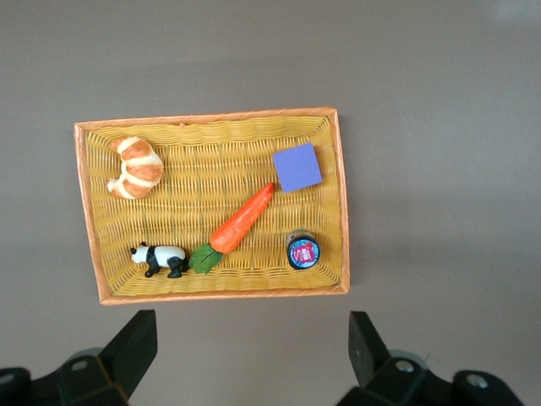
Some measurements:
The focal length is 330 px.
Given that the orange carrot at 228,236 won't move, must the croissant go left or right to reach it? Right
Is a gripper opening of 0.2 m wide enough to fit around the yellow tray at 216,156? Nope
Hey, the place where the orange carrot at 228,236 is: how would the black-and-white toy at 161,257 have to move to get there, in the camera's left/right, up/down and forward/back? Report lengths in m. 0.112 m to the right / 0.036 m up / 0.012 m back
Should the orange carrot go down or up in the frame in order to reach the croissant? Up
